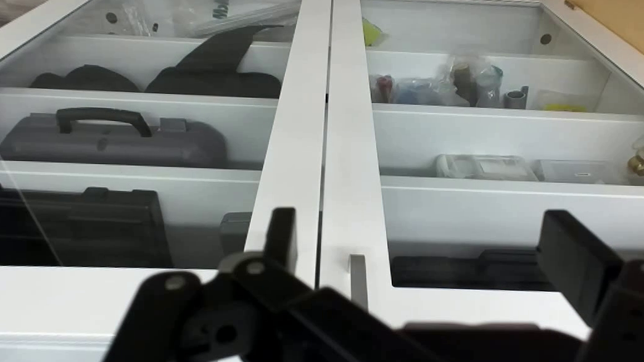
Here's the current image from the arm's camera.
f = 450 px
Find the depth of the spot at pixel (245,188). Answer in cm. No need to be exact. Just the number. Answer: 60
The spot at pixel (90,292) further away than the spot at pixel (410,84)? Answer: no
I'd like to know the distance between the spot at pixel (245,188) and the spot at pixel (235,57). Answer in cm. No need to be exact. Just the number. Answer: 46
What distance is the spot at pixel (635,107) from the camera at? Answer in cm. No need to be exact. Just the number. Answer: 80
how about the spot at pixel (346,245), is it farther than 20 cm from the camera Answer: yes
